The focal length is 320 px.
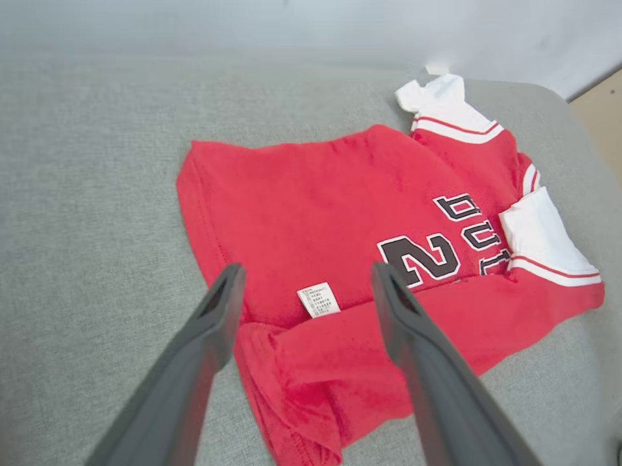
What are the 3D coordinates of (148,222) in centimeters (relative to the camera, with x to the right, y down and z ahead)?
(-10.5, -0.6, 20.1)

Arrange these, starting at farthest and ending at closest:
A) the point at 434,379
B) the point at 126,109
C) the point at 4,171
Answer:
the point at 126,109 → the point at 4,171 → the point at 434,379

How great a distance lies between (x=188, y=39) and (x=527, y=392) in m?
0.636

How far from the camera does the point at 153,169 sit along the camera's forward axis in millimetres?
217

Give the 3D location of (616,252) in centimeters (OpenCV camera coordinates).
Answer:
(43.6, 2.8, 45.0)

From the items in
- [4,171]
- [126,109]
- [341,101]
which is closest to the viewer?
[4,171]

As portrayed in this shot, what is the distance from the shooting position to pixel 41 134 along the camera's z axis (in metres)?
0.199

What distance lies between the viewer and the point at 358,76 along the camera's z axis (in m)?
0.364

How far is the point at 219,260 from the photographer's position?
0.669ft

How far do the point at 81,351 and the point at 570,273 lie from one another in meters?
0.436

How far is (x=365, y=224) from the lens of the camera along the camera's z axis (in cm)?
26.5

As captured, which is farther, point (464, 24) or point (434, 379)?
point (464, 24)

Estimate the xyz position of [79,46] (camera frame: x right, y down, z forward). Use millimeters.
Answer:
(-346, -278, 442)

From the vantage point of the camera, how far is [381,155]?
0.287m

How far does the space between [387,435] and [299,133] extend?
24.3 centimetres

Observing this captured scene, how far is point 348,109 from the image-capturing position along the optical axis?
0.322 metres

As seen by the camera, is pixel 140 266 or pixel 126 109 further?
pixel 126 109

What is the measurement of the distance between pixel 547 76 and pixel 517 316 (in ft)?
3.621

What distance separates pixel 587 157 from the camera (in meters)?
0.534

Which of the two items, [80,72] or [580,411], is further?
[580,411]

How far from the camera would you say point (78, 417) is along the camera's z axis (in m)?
0.156

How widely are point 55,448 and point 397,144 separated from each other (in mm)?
311

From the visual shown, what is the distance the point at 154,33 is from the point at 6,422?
52.1cm
